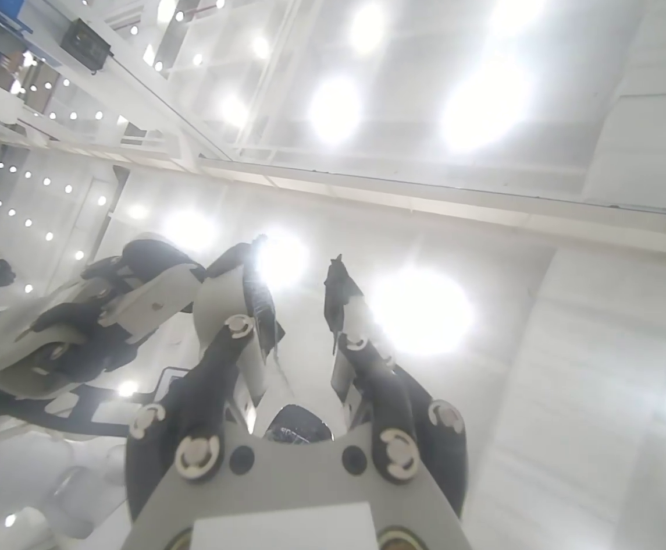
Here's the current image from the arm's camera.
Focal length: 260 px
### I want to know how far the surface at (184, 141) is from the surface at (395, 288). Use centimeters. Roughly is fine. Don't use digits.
two hundred seventy-five centimetres

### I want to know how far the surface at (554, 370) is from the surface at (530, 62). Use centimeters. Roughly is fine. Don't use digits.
two hundred fifty centimetres

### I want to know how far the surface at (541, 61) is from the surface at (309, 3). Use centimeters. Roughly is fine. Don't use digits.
two hundred seventy-four centimetres

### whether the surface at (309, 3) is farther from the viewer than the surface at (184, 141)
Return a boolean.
true

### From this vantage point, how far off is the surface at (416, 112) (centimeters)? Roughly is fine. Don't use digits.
two hundred seventy-nine centimetres

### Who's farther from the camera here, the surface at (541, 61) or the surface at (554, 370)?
the surface at (541, 61)

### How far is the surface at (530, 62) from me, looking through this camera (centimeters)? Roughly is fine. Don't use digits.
two hundred forty-two centimetres

